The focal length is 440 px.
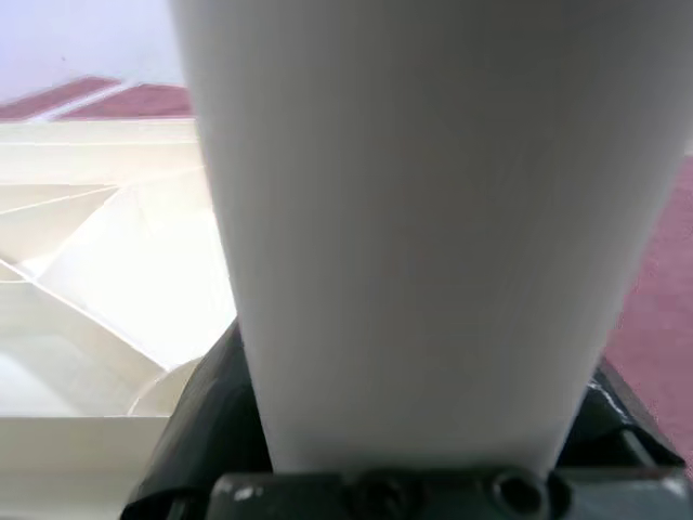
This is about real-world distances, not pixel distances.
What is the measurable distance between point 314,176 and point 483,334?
0.028 metres

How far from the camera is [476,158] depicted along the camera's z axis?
4.4cm

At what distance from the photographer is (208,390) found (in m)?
0.065

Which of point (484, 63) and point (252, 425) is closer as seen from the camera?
point (484, 63)

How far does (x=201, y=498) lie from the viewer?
2.37 inches

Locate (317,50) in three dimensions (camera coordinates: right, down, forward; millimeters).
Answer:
(-3, -18, 41)

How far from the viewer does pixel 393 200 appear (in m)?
0.047

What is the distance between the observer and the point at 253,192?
51mm

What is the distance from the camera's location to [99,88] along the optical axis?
614 mm

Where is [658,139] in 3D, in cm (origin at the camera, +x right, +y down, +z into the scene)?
(3.2, -1.1, 4.5)

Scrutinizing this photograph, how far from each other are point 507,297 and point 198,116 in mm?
44

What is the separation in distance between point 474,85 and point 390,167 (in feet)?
0.036

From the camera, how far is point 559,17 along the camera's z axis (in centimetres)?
4.0

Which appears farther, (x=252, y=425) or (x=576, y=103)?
(x=252, y=425)

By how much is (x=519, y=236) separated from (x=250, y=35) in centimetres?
3.5

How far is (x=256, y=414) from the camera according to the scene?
65 millimetres

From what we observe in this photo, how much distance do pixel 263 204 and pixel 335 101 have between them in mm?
15

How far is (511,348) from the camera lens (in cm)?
5.5

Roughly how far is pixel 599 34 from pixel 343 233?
31 mm

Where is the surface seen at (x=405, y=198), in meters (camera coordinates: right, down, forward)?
(0.006, -0.005, 0.046)
